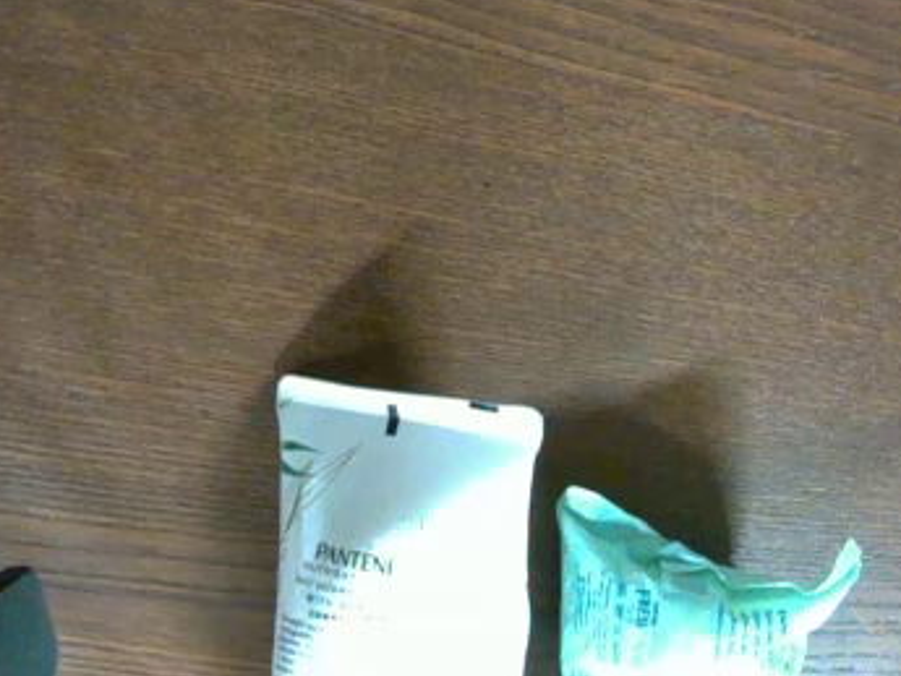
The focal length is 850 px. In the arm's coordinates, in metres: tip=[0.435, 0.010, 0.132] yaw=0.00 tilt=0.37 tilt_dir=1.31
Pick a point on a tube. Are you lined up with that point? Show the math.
Tube: at (408, 465)
Spot straight below the gripper: (432, 409)
Error right in the picture ~ -0.005 m
Error up in the picture ~ -0.013 m
Picture right, in the arm's axes = (cos(yaw), sin(yaw)) = (cos(0.00), sin(0.00)) = (1.000, 0.000)
Picture up, in the arm's axes = (-sin(yaw), cos(yaw)) = (0.000, 1.000)
Move = error right * picture right + error up * picture up = -0.005 * (1.000, 0.000) + (-0.013) * (0.000, 1.000) = (-0.005, -0.013) m
Goal = tip + move = (0.435, 0.010) + (-0.005, -0.013) = (0.430, -0.003) m
Distance to move = sqrt((-0.005)**2 + (-0.013)**2) = 0.014 m
Lined up (within 0.02 m)? 0.014 < 0.02, so yes
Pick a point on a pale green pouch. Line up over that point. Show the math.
Pale green pouch: at (685, 632)
Spot straight below the gripper: (432, 409)
Error right in the picture ~ 0.061 m
Error up in the picture ~ -0.052 m
Picture right, in the arm's axes = (cos(yaw), sin(yaw)) = (cos(0.00), sin(0.00)) = (1.000, 0.000)
Picture up, in the arm's axes = (-sin(yaw), cos(yaw)) = (0.000, 1.000)
Move = error right * picture right + error up * picture up = 0.061 * (1.000, 0.000) + (-0.052) * (0.000, 1.000) = (0.061, -0.052) m
Goal = tip + move = (0.435, 0.010) + (0.061, -0.052) = (0.496, -0.042) m
Distance to move = sqrt(0.061**2 + (-0.052)**2) = 0.080 m
Lined up already (within 0.02 m)? 0.080 >= 0.02, so no
